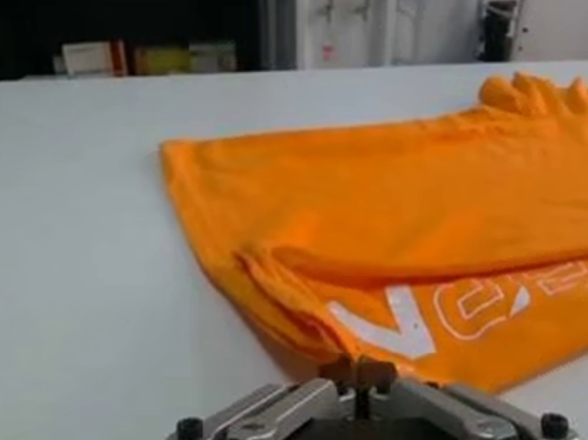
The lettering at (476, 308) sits 28.9 cm from the camera.
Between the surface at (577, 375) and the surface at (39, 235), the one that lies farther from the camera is the surface at (39, 235).
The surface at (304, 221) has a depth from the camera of 36.7 cm.
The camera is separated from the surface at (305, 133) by 48.0 cm.
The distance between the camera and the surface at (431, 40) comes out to 202.2 cm.
